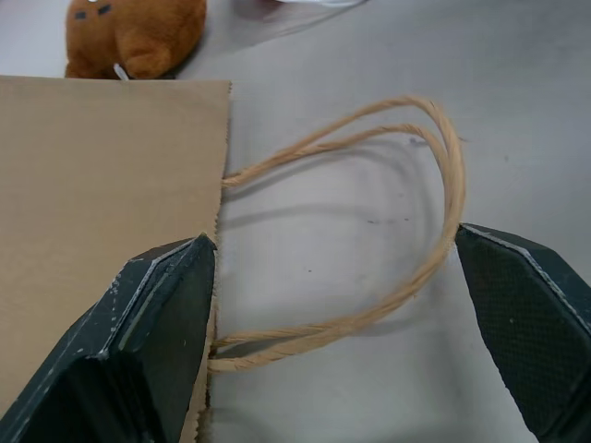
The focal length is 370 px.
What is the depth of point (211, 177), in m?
0.161
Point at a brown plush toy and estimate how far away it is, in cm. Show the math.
Location: (146, 36)
Edges: (66, 39), (199, 39)
Apparent size = 199 - 66 = 133 px
Physical size ~ 7.7 cm
Depth = focal length * physical size / apparent size = 370 * 7.7 / 133 = 21.4 cm
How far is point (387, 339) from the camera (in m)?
0.109
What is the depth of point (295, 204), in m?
0.147
